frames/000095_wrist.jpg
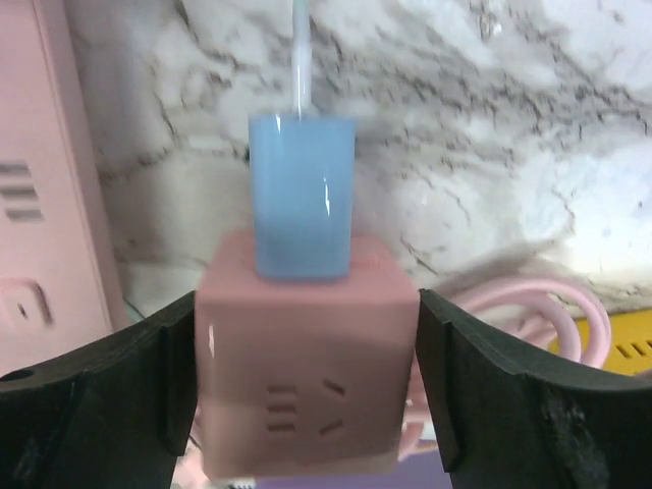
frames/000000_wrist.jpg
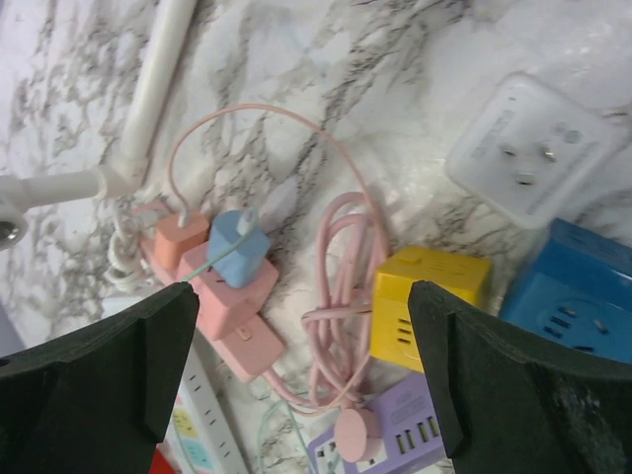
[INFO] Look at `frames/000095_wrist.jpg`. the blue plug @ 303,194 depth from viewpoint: 3.9 inches.
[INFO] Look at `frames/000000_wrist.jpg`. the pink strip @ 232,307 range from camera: 11.6 inches.
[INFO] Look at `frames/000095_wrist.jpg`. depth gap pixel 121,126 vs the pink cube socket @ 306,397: 1.0 inches.
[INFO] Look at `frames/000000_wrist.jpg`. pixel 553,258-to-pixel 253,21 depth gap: 4.7 inches.
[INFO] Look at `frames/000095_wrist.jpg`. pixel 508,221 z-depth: 6.2 inches.
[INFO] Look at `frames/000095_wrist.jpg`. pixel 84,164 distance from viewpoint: 4.4 inches.
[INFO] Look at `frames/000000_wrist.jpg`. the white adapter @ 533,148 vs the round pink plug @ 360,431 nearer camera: The white adapter.
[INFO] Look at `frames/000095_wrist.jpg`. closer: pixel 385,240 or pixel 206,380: Pixel 206,380.
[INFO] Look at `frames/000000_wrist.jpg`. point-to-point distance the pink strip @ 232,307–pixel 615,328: 9.2 inches.
